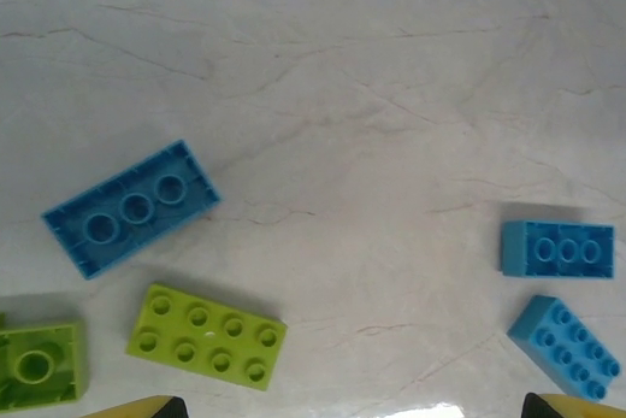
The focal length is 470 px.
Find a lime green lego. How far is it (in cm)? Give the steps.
Location: (190, 333)
Edge pixels: (139, 317), (274, 360)
Size in pixels = sqrt((274 - 139)**2 + (360 - 317)**2) = 142 px
Actual size ~ 6.1 cm
Distance from the camera = focal length * actual size / size in pixels = 470 * 6.1 / 142 = 20.2 cm
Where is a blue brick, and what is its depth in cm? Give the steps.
Location: (538, 248)
Edge pixels: (556, 277), (558, 222)
Size in pixels = sqrt((558 - 556)**2 + (277 - 222)**2) = 55 px
Actual size ~ 3.2 cm
Distance from the camera = focal length * actual size / size in pixels = 470 * 3.2 / 55 = 27.3 cm
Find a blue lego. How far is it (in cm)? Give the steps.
Location: (101, 227)
Edge pixels: (64, 248), (200, 168)
Size in pixels = sqrt((200 - 64)**2 + (248 - 168)**2) = 158 px
Actual size ~ 6.3 cm
Distance from the camera = focal length * actual size / size in pixels = 470 * 6.3 / 158 = 18.7 cm
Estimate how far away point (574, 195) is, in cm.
29.4
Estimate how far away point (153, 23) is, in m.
0.220
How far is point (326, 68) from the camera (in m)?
0.246
